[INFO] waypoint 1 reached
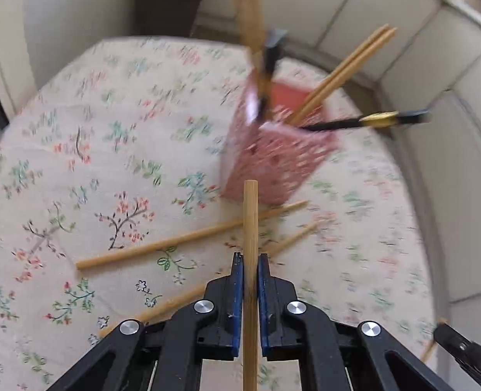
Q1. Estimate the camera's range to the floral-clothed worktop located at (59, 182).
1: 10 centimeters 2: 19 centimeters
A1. 2

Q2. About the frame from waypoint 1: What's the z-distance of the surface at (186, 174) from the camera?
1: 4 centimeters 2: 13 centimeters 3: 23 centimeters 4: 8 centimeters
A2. 3

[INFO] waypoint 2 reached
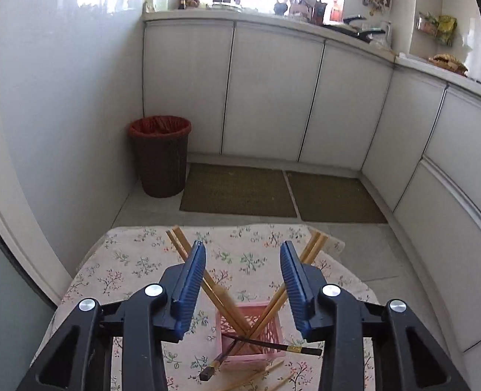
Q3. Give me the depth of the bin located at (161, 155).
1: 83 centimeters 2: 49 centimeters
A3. 1

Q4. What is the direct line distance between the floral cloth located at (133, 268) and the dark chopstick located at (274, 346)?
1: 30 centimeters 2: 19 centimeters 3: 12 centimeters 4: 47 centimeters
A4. 1

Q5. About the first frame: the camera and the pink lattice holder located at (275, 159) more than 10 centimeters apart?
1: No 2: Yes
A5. 2

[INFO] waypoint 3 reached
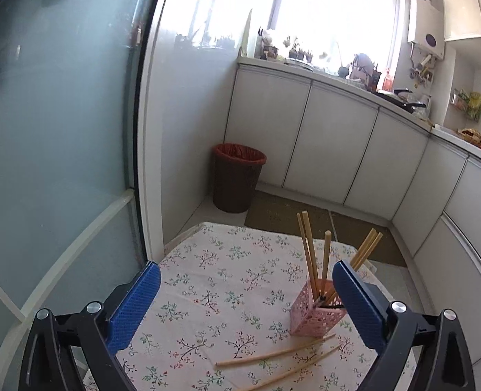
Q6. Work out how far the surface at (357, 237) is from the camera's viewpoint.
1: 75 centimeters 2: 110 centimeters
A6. 2

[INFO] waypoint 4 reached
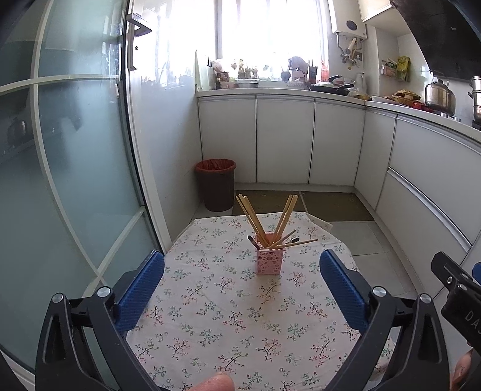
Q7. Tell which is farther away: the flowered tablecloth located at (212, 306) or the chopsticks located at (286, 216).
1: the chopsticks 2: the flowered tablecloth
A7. 1

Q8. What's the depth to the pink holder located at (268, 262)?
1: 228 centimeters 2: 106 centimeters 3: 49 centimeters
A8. 3

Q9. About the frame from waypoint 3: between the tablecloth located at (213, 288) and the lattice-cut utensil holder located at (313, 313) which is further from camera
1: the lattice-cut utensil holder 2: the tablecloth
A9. 2

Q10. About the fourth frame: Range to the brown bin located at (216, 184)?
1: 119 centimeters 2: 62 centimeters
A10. 1

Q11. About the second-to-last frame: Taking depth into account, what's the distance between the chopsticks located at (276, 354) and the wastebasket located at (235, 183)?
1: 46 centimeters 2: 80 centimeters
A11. 2

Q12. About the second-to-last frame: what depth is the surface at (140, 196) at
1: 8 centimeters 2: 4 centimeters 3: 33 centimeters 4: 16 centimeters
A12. 3

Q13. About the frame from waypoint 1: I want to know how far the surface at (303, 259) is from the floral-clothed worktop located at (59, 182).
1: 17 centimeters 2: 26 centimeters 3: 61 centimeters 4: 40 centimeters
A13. 2

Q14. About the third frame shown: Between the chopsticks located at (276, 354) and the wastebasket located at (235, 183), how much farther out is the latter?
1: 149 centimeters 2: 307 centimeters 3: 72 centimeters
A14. 3

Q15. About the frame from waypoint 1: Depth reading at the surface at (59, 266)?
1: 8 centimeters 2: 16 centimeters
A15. 2

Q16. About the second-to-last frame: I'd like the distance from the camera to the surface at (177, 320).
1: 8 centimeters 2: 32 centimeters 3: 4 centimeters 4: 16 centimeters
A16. 2

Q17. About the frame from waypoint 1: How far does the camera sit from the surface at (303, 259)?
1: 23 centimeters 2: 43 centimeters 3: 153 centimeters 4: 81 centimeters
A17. 1

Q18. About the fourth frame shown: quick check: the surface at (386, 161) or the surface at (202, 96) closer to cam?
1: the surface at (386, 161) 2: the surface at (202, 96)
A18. 1

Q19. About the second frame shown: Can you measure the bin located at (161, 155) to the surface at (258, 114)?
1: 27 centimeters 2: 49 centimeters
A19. 2

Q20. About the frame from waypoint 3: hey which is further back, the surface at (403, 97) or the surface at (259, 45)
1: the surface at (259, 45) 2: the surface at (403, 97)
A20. 1

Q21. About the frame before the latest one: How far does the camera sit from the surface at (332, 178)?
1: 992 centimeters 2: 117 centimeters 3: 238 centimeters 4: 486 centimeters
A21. 2

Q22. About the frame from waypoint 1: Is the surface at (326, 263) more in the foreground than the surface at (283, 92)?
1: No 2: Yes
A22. 1

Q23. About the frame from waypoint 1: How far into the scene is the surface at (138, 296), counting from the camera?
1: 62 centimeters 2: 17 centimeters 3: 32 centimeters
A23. 2

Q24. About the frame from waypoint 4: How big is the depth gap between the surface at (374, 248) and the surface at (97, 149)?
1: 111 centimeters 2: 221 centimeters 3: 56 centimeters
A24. 3

